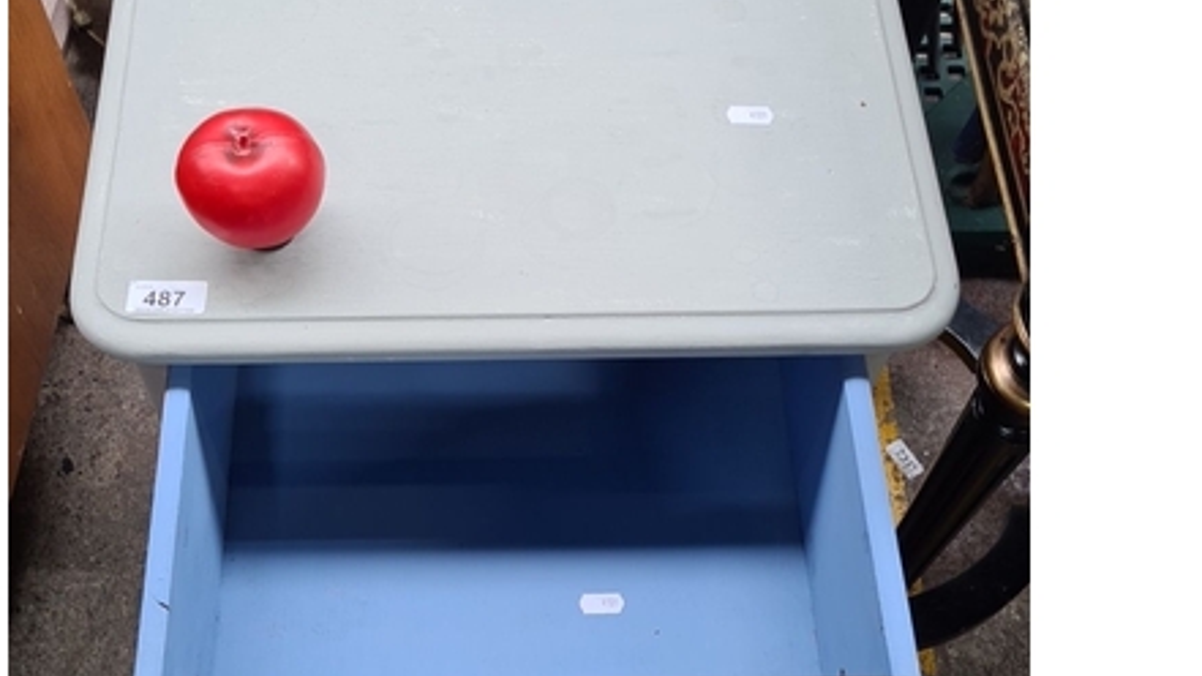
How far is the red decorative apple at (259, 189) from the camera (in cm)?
67.5
